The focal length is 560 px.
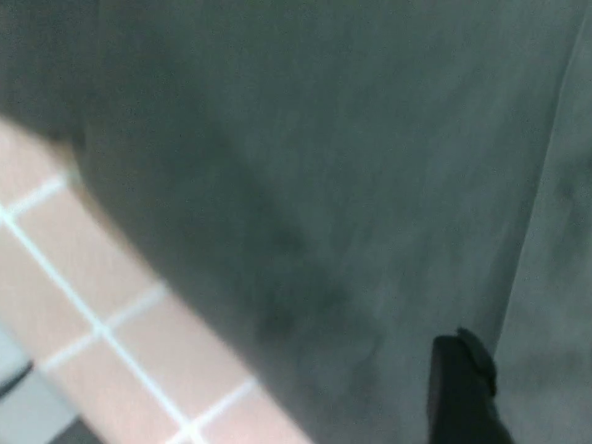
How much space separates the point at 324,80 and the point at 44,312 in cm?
11.9

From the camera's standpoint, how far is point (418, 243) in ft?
0.675

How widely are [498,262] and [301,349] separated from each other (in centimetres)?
8.4

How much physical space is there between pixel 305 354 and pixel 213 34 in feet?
0.374

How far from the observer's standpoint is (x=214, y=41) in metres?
0.185

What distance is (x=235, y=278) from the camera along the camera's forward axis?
0.194m

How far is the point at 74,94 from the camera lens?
178mm

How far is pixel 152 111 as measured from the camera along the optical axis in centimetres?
18.3

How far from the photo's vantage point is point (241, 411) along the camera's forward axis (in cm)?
20.0

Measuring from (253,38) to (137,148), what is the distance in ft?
0.171

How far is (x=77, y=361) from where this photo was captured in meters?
0.187

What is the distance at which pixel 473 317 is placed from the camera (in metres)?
0.214

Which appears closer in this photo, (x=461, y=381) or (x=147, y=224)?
(x=461, y=381)

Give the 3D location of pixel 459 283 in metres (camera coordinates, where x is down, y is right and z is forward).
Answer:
(0.024, 0.063, 0.211)

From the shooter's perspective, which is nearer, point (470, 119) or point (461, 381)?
point (461, 381)

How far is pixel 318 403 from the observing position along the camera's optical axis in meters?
0.206

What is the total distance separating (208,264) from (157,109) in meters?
0.053

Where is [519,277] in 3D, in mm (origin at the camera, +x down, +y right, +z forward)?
(22, 88, 216)

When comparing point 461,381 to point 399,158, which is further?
point 399,158

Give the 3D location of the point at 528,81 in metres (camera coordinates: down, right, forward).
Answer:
(-0.053, 0.088, 0.208)

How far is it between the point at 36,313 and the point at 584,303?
20.4cm
